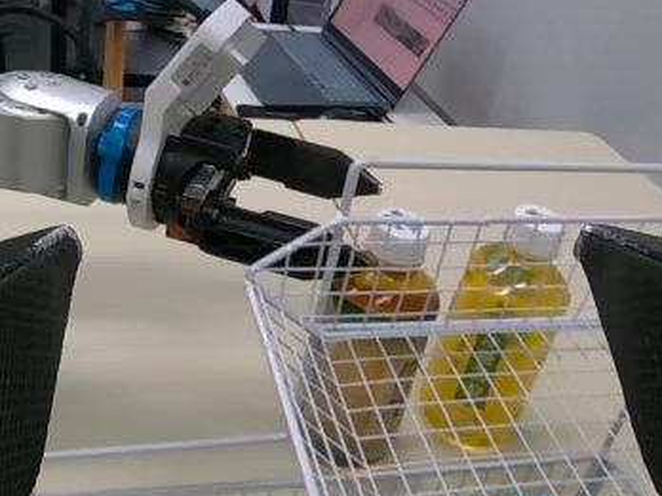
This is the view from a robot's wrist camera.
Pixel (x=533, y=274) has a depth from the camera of 0.422 metres.
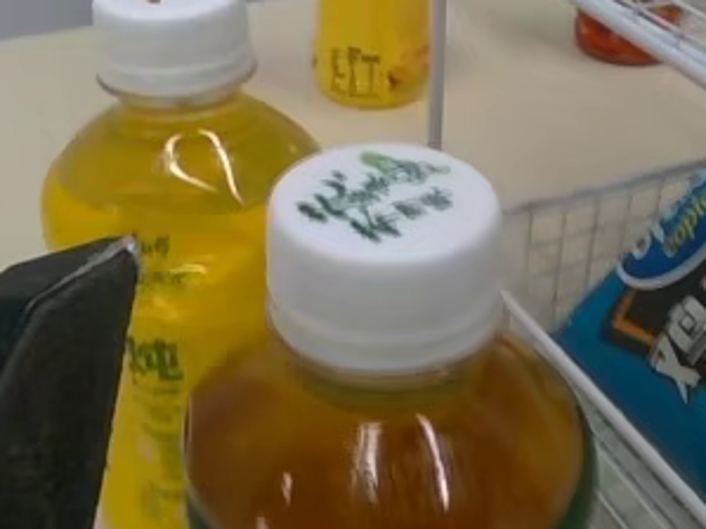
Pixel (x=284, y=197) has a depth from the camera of 0.118 metres.
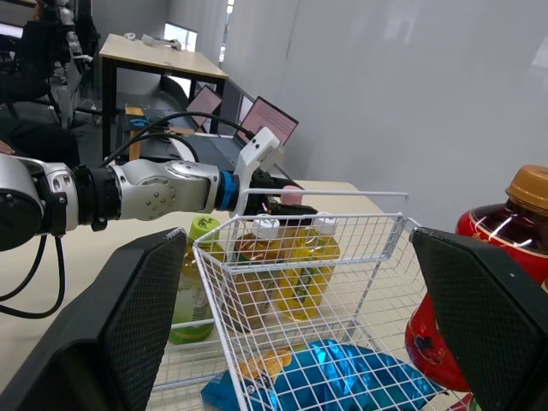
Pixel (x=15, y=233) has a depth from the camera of 0.259 metres.
